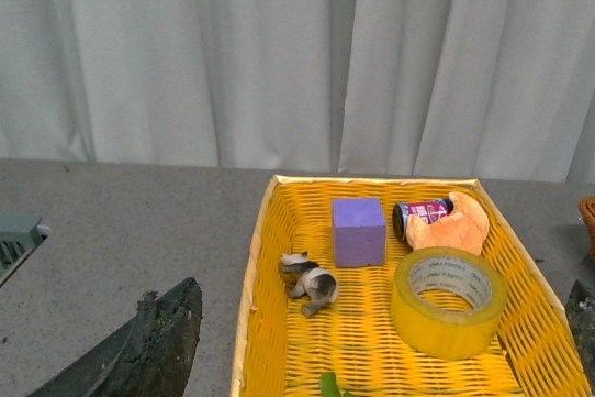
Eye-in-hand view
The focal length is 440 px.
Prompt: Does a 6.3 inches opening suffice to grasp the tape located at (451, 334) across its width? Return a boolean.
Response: True

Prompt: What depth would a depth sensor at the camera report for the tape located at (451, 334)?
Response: 15.7 inches.

